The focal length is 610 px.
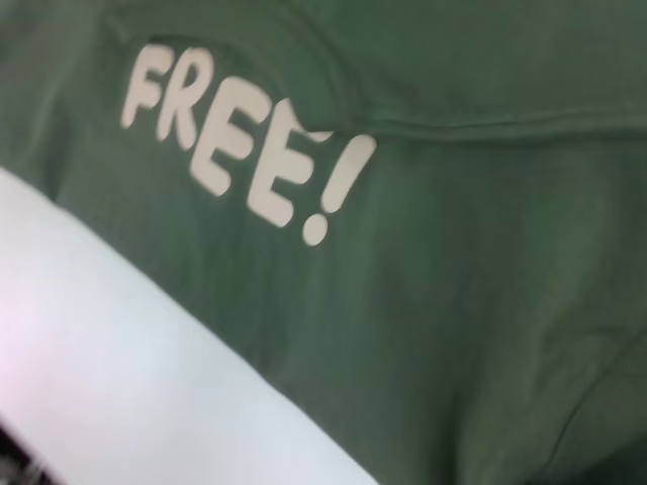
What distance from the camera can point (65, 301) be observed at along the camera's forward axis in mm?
379

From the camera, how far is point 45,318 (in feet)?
1.280

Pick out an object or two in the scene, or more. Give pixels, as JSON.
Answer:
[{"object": "cloth", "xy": [455, 254]}]

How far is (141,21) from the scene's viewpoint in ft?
1.153

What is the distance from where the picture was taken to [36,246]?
0.406 m
